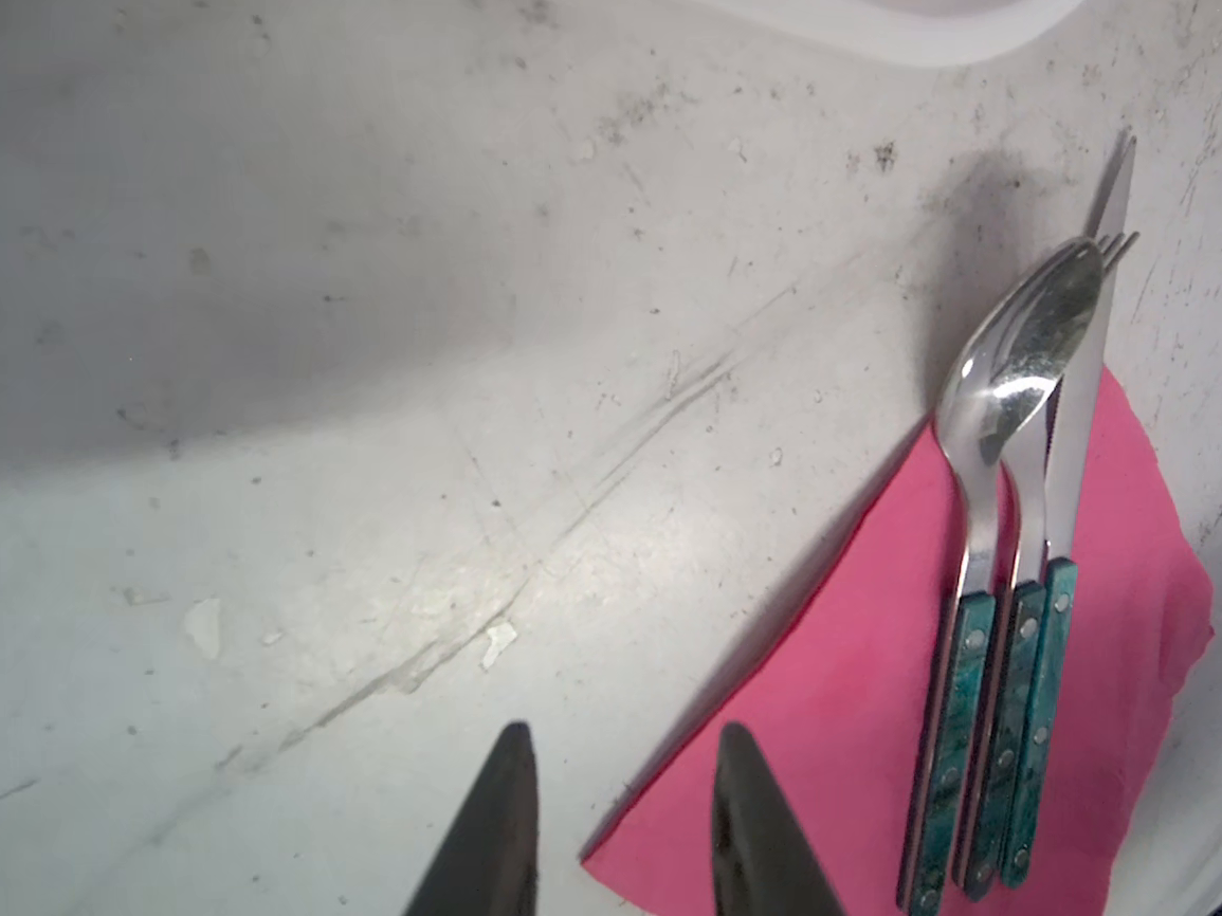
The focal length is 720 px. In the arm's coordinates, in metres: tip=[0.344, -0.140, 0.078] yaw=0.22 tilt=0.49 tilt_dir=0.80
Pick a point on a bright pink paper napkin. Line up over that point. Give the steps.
Bright pink paper napkin: pixel (831, 702)
Where the gripper would land: (501, 559)
Gap right in the picture ≈ 0.091 m
Gap up in the picture ≈ -0.059 m
Picture right, in the arm's axes = (cos(yaw), sin(yaw)) = (cos(0.22), sin(0.22)) = (0.976, 0.218)
Picture up, in the arm's axes = (-sin(yaw), cos(yaw)) = (-0.218, 0.976)
Move = gap right × picture right + gap up × picture up = 0.091 × (0.976, 0.218) + (-0.059) × (-0.218, 0.976) = (0.102, -0.038) m
New position = tip + move = (0.344, -0.140) + (0.102, -0.038) = (0.446, -0.178) m
Length of the move = √(0.102² + (-0.038)²) = 0.109 m
Lined up already (within 0.02 m)? 0.109 ≥ 0.02, so no
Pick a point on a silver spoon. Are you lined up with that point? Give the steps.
Silver spoon: pixel (1006, 372)
Where the gripper would land: (501, 559)
Gap right in the picture ≈ 0.126 m
Gap up in the picture ≈ 0.029 m
Picture right, in the arm's axes = (cos(yaw), sin(yaw)) = (cos(0.22), sin(0.22)) = (0.976, 0.218)
Picture up, in the arm's axes = (-sin(yaw), cos(yaw)) = (-0.218, 0.976)
Move = gap right × picture right + gap up × picture up = 0.126 × (0.976, 0.218) + 0.029 × (-0.218, 0.976) = (0.117, 0.056) m
New position = tip + move = (0.344, -0.140) + (0.117, 0.056) = (0.461, -0.084) m
Length of the move = √(0.117² + 0.056²) = 0.130 m
Lined up (within 0.02 m)? 0.130 ≥ 0.02, so no
